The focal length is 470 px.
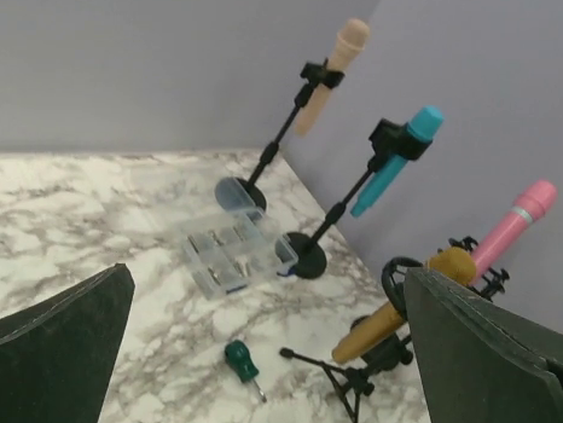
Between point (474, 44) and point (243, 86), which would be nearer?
point (474, 44)

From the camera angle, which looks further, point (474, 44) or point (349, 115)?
point (349, 115)

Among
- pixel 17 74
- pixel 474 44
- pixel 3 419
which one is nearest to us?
pixel 3 419

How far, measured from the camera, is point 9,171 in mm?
725

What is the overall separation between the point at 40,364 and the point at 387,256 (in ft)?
3.187

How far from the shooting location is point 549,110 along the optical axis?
0.776 metres

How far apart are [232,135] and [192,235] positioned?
304 millimetres

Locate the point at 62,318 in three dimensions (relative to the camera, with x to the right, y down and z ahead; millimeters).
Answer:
(-48, 23, 104)

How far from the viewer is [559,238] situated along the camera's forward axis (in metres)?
0.788

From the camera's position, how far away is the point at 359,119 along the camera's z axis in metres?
1.039

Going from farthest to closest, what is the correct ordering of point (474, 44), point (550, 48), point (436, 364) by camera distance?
point (474, 44) → point (550, 48) → point (436, 364)

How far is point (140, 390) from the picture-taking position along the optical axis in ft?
1.940

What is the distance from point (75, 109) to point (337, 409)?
2.054 feet

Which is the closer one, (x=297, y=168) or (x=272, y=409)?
(x=272, y=409)

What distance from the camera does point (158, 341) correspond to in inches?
25.70

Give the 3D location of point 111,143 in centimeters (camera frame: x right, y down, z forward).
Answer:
(-30.5, -12.2, 85.7)

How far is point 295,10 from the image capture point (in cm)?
85.8

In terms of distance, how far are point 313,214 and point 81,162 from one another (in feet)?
1.596

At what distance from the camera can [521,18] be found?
2.596 feet

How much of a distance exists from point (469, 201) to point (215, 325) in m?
0.522

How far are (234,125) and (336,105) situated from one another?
239 mm

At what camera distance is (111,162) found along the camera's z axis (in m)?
0.849

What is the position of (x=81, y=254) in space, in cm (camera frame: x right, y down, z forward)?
(-29.0, 6.2, 68.7)
